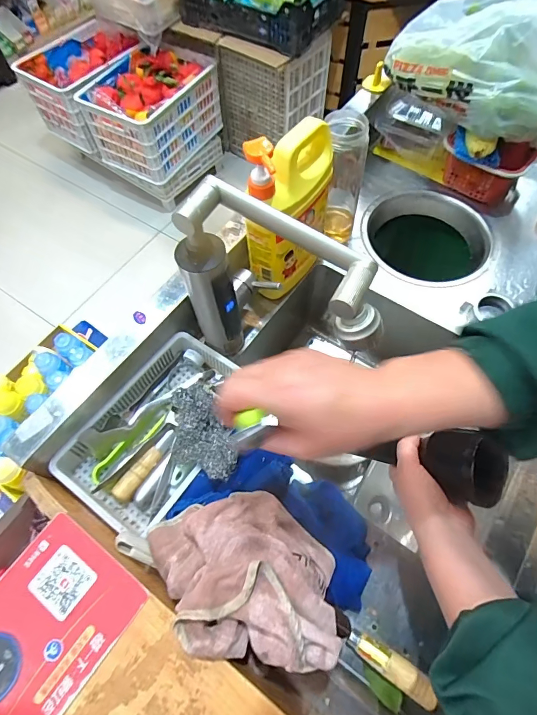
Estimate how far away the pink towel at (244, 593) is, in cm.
37.2
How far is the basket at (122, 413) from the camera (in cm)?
51.0
